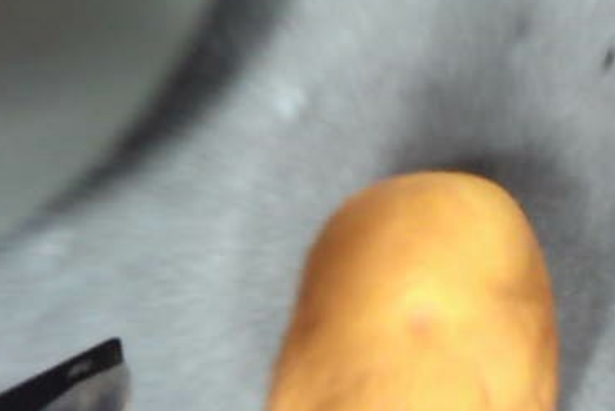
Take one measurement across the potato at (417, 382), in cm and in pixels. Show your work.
Actual size ≈ 6.0 cm
Endpoints: (278, 358), (556, 406)
Size in the image = √((556 − 278)² + (406 − 358)²) = 282 px
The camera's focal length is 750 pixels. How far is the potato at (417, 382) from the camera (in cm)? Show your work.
Depth = focal length × actual size ÷ size in the image = 750 × 6.0 ÷ 282 = 16.0 cm
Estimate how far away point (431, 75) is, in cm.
20.9
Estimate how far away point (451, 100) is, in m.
0.207
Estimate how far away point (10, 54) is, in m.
0.139
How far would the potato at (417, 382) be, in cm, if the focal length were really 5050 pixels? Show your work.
Depth = focal length × actual size ÷ size in the image = 5050 × 6.0 ÷ 282 = 107.4 cm
